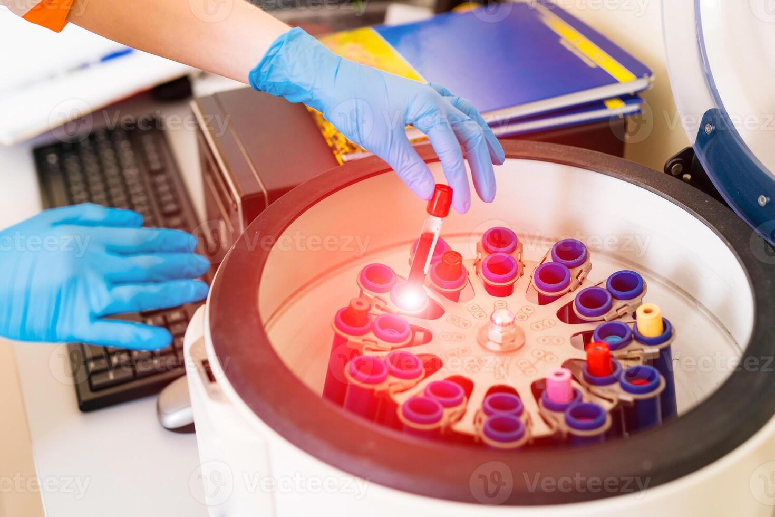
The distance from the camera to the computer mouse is 1.25 m.
